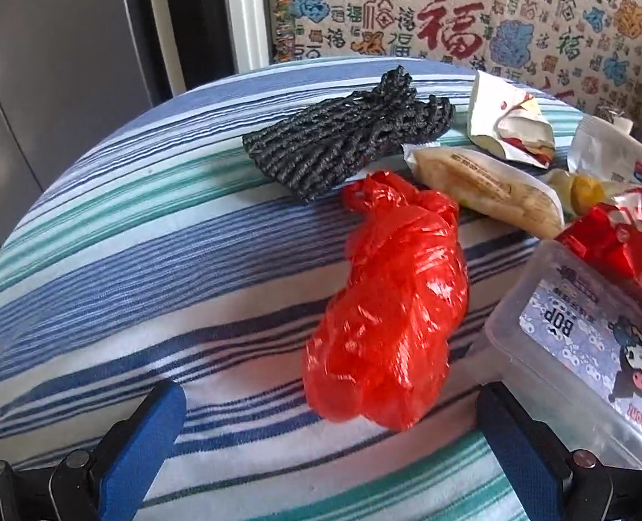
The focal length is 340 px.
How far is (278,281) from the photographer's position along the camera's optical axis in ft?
0.461

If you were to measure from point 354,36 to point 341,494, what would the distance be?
592 mm

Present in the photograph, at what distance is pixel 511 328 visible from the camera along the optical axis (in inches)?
3.60

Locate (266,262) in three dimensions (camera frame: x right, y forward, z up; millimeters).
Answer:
(-24, 147, -1)

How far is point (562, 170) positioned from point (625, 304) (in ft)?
0.312

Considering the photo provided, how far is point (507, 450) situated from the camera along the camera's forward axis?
7.7 cm

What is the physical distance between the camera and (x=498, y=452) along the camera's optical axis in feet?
0.272

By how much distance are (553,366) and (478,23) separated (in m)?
0.587

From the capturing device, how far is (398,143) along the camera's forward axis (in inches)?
6.94

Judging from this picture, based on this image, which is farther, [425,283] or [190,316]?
[190,316]

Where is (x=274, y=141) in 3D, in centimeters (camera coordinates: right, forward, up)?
(-2.4, 17.2, 6.3)

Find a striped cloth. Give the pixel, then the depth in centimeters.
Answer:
[223, 287], 13.9 centimeters

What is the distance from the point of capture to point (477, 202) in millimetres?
152

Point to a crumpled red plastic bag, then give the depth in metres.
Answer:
[390, 321], 0.075 metres

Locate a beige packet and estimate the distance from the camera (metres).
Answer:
[490,187], 0.148 metres

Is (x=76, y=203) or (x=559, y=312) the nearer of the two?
(x=559, y=312)

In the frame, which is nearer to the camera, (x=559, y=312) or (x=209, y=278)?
(x=559, y=312)

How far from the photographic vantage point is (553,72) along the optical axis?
0.467 metres

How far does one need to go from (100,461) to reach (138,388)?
0.051m

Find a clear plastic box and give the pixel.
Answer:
(590, 348)

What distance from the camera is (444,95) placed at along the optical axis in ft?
0.888
